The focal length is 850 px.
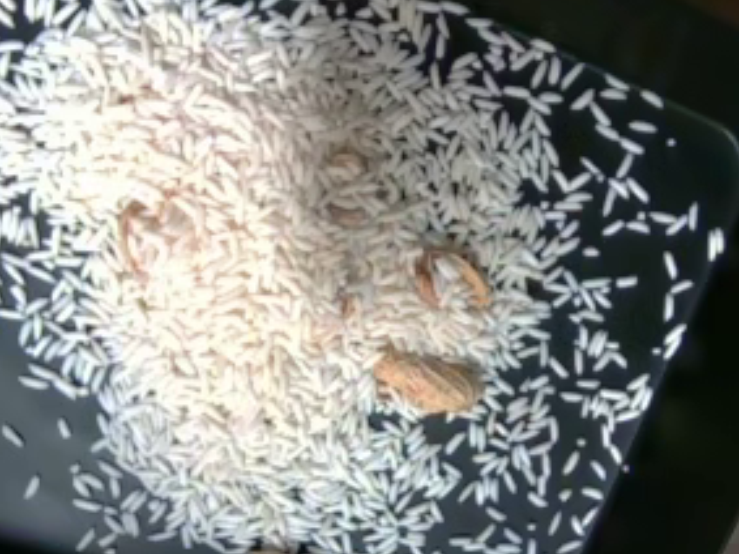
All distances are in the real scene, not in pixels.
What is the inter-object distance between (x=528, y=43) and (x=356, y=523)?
0.123 m

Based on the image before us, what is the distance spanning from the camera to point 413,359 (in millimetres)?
204

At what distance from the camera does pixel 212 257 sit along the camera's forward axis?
195 mm

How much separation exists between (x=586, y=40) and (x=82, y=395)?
14.2 cm

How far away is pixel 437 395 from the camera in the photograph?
0.677ft

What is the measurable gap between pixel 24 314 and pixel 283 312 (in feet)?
0.192

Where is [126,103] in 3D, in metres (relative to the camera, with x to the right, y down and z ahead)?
(-0.052, -0.037, 0.191)

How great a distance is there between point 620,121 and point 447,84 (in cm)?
4.2

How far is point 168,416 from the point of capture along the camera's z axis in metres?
0.203

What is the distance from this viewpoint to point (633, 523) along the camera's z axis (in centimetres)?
21.0

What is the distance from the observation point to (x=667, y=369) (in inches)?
8.32

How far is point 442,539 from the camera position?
0.703ft

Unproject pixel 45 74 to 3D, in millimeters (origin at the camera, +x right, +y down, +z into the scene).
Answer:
(-69, -43, 190)

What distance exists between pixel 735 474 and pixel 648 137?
0.082 metres

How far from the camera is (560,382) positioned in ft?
0.688

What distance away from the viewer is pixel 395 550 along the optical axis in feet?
0.701

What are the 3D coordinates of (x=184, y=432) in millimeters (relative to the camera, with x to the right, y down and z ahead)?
(-44, 37, 204)

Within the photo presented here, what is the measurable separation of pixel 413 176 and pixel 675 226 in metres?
0.066
